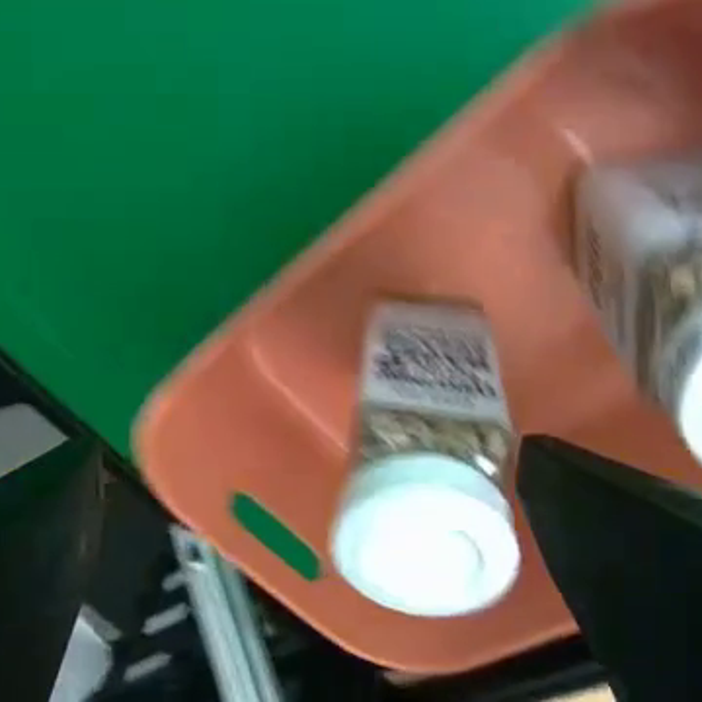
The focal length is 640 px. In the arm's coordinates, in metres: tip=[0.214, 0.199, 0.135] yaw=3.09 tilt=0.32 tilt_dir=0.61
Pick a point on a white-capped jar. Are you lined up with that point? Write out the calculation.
White-capped jar: at (426, 545)
Where the gripper would land: (388, 214)
Error right in the image ≈ 0.023 m
Error up in the image ≈ -0.038 m
Image right, in the arm's axes = (cos(yaw), sin(yaw)) = (cos(3.09), sin(3.09)) = (-0.999, 0.052)
Image up, in the arm's axes = (-sin(yaw), cos(yaw)) = (-0.052, -0.999)
Move = error right × image right + error up × image up = 0.023 × (-0.999, 0.052) + (-0.038) × (-0.052, -0.999) = (-0.021, 0.039) m
New position = tip + move = (0.214, 0.199) + (-0.021, 0.039) = (0.193, 0.238) m
Length of the move = √((-0.021)² + 0.039²) = 0.044 m
Lined up (within 0.02 m)? 0.044 ≥ 0.02, so no
